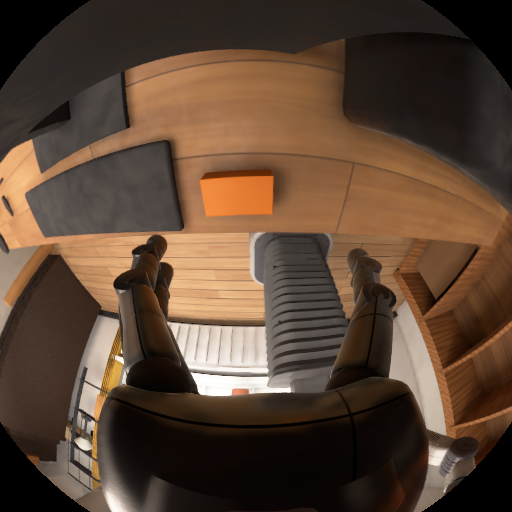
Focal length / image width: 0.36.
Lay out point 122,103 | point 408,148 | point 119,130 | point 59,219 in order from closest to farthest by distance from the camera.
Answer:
point 122,103
point 119,130
point 408,148
point 59,219

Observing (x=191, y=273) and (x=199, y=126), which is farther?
(x=191, y=273)

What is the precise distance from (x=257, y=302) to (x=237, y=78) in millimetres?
1792

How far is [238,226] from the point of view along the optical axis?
1.045 ft

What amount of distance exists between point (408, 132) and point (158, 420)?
0.199 m

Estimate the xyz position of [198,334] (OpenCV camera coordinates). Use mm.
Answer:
(-623, 850, 1801)

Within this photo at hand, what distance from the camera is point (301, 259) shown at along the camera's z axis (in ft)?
2.650

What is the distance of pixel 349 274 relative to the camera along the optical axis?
1.543 metres

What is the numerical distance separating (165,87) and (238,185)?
0.611ft

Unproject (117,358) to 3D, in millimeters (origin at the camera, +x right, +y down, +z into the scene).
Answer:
(-1622, 1200, 1483)

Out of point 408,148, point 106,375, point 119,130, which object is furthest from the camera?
point 106,375

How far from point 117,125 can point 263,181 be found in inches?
9.62

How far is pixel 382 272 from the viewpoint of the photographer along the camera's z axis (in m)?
1.544

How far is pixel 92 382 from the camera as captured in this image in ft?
4.374

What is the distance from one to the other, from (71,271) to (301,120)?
9.219 feet

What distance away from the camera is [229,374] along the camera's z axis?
1.675m

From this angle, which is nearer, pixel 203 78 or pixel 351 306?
pixel 203 78

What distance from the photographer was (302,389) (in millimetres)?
519

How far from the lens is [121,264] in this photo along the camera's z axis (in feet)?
4.710

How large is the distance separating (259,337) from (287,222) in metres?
1.790

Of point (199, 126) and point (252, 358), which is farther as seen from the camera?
point (252, 358)

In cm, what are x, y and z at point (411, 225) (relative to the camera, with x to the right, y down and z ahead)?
(35.1, -6.9, 30.7)

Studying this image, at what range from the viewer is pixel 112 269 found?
4.877 feet
